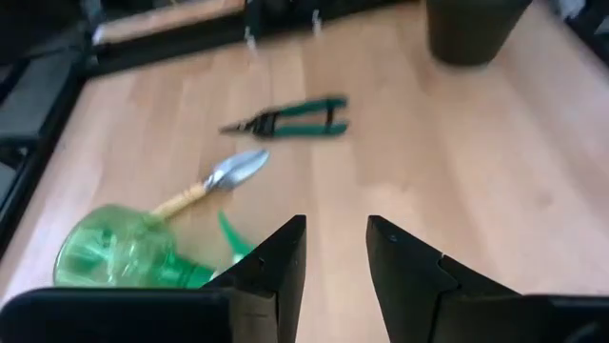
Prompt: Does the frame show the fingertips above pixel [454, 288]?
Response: yes

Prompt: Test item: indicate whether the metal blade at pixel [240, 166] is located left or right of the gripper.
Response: left

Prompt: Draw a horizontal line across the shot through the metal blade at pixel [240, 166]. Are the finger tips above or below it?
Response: below

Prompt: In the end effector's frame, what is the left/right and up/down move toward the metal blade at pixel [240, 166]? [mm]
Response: left by 89 / down by 58

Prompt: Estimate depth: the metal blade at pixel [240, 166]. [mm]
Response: 358

